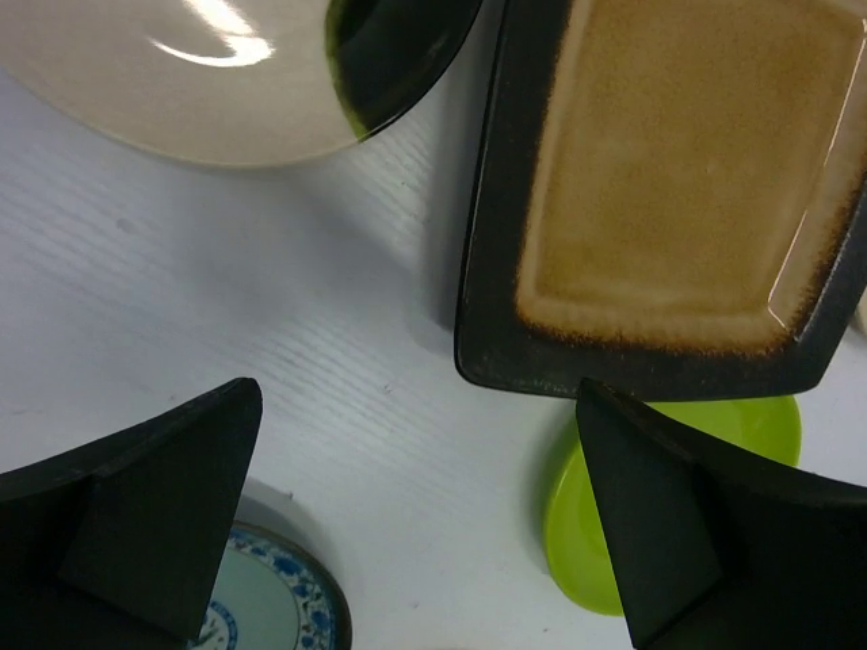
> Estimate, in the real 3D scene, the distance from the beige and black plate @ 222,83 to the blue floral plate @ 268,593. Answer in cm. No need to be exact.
19 cm
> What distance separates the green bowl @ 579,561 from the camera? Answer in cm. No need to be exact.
27 cm
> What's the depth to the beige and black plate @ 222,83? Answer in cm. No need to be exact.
15 cm
